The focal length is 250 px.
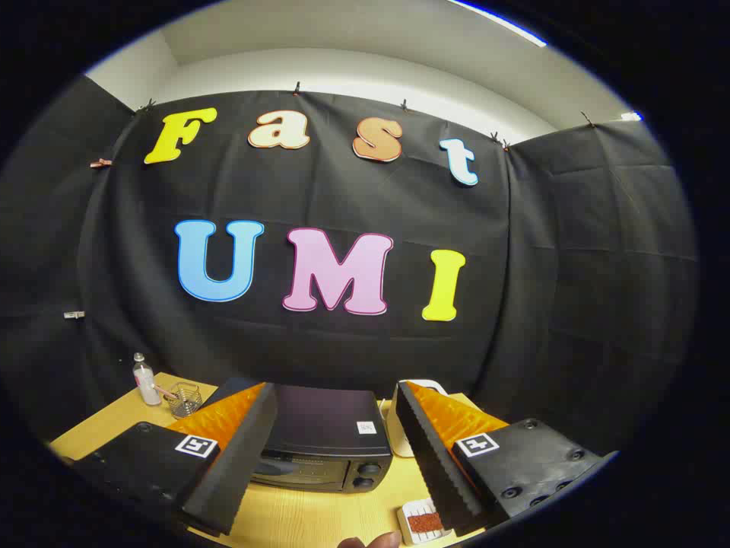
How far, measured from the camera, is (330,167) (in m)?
0.80

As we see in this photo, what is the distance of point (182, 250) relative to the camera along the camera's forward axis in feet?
2.17

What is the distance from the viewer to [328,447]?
267 millimetres

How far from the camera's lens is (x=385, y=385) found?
0.83 metres

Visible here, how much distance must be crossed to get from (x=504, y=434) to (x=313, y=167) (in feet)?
2.96

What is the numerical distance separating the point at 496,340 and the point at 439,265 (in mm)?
498

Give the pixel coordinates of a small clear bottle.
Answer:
[146,379]

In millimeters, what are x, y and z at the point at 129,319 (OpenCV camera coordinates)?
(-840, 178, 579)

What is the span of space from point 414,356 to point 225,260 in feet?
2.49

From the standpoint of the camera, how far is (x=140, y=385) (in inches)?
14.35

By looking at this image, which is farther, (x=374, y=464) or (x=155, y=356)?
(x=155, y=356)

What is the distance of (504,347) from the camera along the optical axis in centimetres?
93.2

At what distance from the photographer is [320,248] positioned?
0.78 meters

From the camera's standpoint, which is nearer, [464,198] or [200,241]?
[200,241]

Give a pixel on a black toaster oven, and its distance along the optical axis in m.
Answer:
(324, 434), 0.299 m

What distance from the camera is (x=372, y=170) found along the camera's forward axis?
0.84 metres

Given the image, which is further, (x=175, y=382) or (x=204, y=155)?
(x=204, y=155)

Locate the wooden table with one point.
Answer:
(298, 517)

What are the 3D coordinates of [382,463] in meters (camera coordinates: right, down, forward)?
(0.036, 0.302, 0.250)

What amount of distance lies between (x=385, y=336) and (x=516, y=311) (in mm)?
601
